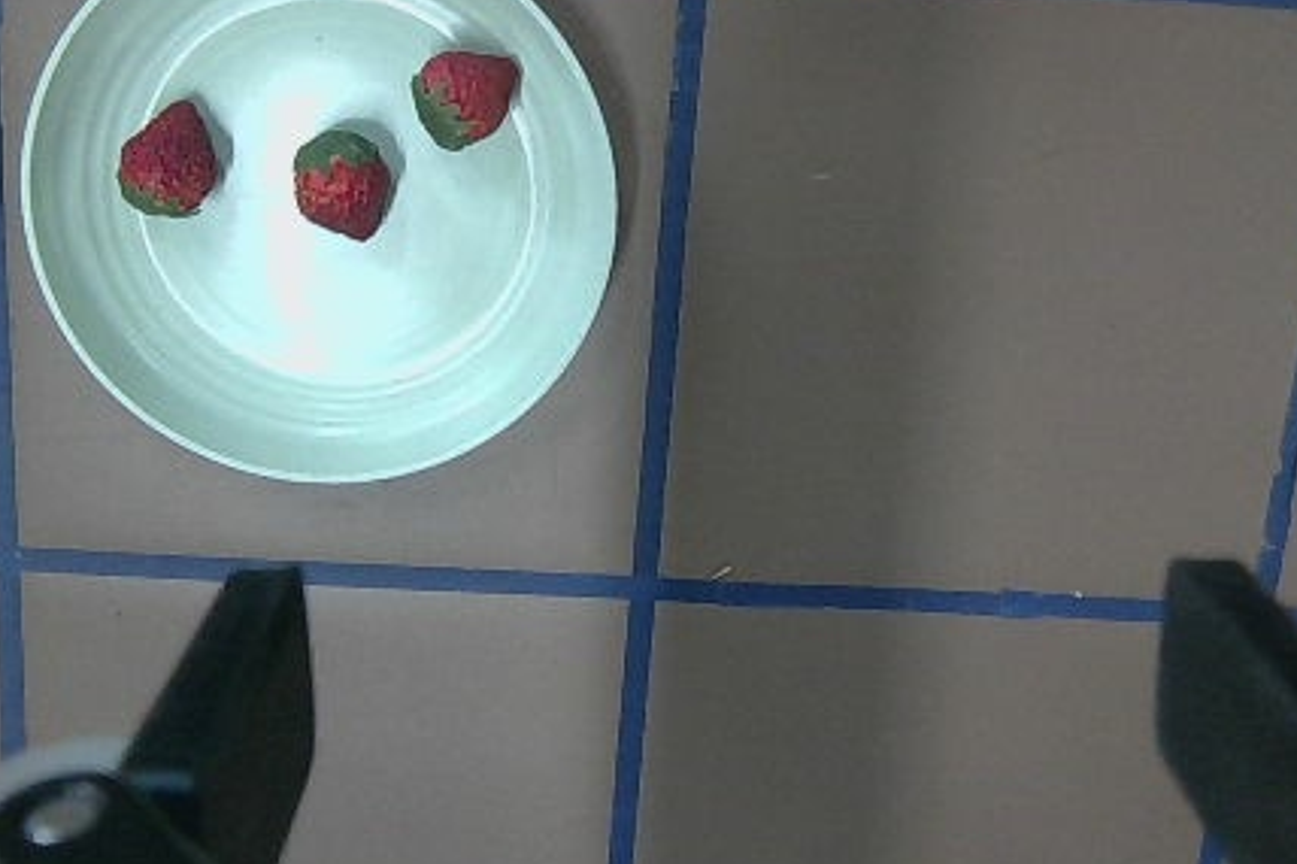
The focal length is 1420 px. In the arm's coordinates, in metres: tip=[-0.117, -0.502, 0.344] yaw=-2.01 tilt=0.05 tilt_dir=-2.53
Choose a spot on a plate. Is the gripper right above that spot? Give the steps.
Plate: at (292, 350)
Where the gripper would land: (641, 134)
Error right in the image: about -0.123 m
Error up in the image: about -0.071 m
Image right, in the arm's axes = (cos(yaw), sin(yaw)) = (cos(-2.01), sin(-2.01)) = (-0.425, -0.905)
Image up, in the arm's axes = (-sin(yaw), cos(yaw)) = (0.905, -0.425)
Move = error right * image right + error up * image up = -0.123 * (-0.425, -0.905) + (-0.071) * (0.905, -0.425) = (-0.012, 0.141) m
New position = tip + move = (-0.117, -0.502) + (-0.012, 0.141) = (-0.129, -0.361) m
Distance to move = sqrt((-0.012)^2 + 0.141^2) = 0.142 m
Lined up (within 0.02 m)? 0.142 >= 0.02, so no
